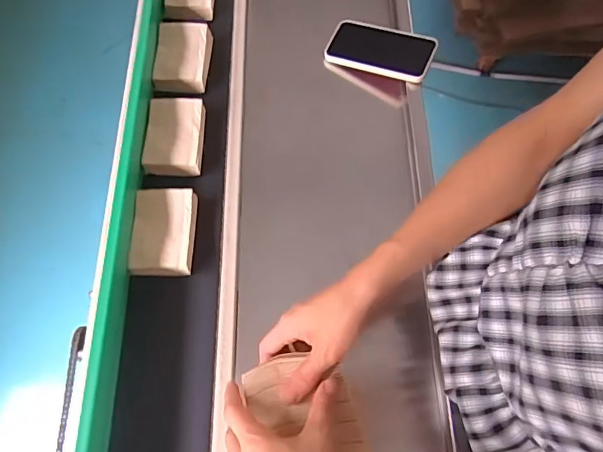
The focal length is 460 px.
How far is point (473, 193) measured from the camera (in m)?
0.418

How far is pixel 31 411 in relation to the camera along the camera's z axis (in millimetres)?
1646

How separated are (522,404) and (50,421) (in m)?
1.827

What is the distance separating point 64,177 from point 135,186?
5.014ft

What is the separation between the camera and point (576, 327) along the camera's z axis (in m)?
0.255

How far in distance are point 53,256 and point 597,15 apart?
2.243 m

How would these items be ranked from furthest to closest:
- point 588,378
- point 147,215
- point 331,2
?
1. point 331,2
2. point 147,215
3. point 588,378

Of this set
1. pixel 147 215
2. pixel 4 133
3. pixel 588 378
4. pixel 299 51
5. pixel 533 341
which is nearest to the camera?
pixel 588 378

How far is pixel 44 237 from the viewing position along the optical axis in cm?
189.3

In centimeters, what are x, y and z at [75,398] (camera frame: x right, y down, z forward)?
(-26.5, 20.2, 53.7)

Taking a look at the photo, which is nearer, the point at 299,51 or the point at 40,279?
the point at 299,51

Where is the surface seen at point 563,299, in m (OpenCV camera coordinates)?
(0.155, 0.044, 0.267)

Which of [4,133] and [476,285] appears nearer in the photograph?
[476,285]

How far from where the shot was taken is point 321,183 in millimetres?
1429

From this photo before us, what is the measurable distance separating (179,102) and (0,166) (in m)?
1.520

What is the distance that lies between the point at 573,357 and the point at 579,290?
39 mm

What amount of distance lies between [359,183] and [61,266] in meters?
1.310

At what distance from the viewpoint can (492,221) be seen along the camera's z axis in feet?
1.424

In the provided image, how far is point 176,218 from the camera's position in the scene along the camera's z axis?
558mm

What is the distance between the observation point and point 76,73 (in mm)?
2011

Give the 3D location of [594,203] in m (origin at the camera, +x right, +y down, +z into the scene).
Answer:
(0.166, -0.013, 0.256)

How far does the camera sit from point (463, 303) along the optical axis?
447 mm

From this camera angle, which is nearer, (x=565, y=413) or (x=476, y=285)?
(x=565, y=413)
